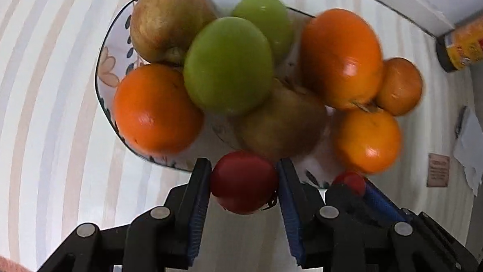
<question>If a scanner moves across this frame right to left, which of the red fruit at pixel (243,180) or the small brown card at pixel (439,163) gets scanned earlier?</question>
<answer>the small brown card</answer>
<question>Would the red fruit at pixel (243,180) need a longer hook than the small brown card at pixel (439,163) to pull it in to the camera?</question>
<answer>no</answer>
<question>Sliding the red fruit at pixel (243,180) straight sideways in the image until it meets the small brown card at pixel (439,163), which direction would it travel: right or left?</question>
<answer>right</answer>
<question>If a point cloud filter discards everything beyond a cutoff distance, which of the red fruit at pixel (243,180) or the small brown card at pixel (439,163) could survive while the other is cut?</question>
<answer>the red fruit</answer>
